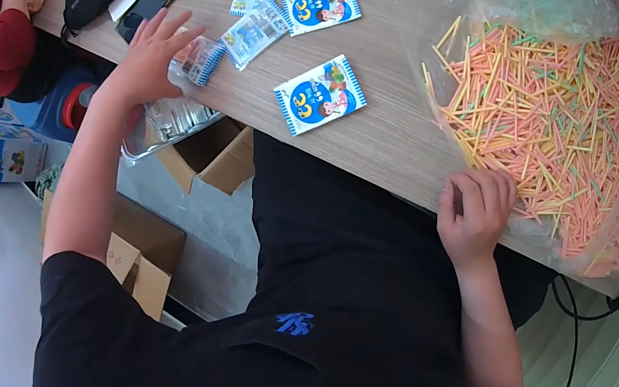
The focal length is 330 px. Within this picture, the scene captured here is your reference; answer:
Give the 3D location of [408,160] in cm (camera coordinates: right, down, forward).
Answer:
(12.8, -3.9, 41.2)

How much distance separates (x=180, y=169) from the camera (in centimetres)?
87.0

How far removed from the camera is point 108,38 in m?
0.476

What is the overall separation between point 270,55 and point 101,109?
24.2cm

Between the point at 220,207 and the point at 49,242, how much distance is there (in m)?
0.816

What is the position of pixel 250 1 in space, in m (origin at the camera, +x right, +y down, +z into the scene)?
(-0.083, -0.283, 0.423)

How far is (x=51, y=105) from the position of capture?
2.370ft

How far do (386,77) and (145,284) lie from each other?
2.907ft

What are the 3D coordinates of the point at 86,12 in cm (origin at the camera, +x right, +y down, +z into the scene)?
(-41.7, -33.1, 44.6)

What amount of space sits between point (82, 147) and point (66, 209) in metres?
0.076

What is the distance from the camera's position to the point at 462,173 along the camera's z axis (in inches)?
14.17

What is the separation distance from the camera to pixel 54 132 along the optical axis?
0.783 m

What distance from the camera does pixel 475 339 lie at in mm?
362

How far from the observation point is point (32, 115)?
2.369 ft

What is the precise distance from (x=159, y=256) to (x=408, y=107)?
1075 millimetres

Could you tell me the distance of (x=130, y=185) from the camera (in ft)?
3.737

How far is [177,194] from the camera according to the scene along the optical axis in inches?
44.72
